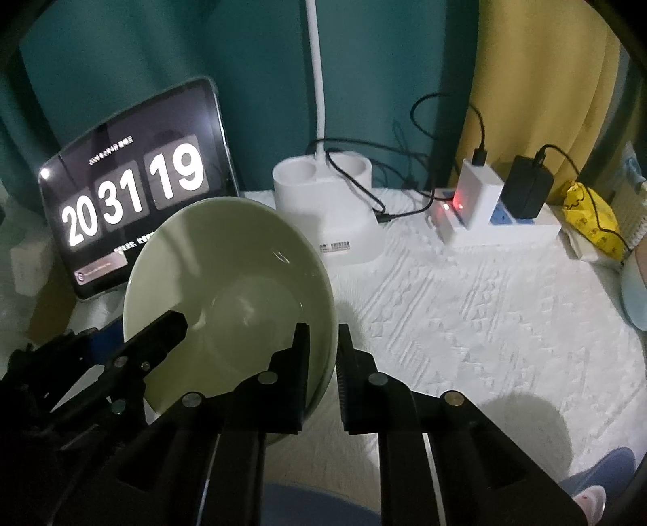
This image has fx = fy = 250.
**Question:** Looking at this photo, would you say the point at <143, 255> is nearer to the camera than the point at <416, 100>? Return a boolean.
**Answer:** true

**Question:** Looking at this photo, is the point at <167, 319> farther from the camera than the point at <164, 164>? Return a boolean.
**Answer:** false

**Question:** Report the depth value at the point at <447, 254>. Give it in centimeters. Tell me briefly.
**Answer:** Roughly 22.8 centimeters.

**Question:** If I'm looking through this camera, how far away is the point at <402, 121>? Give it in centimeters. Tell me briefly.
**Answer:** I'd say 22.2 centimeters.

**Question:** What's the depth to the point at <187, 199>? Give it in centimeters. Tell me briefly.
**Answer:** Around 20.8 centimeters.

**Question:** Report the point-to-point distance between the point at <187, 199> and the point at <143, 255>. Give it in centimeters. Tell me briefly.
**Answer:** My estimate is 11.5 centimeters.

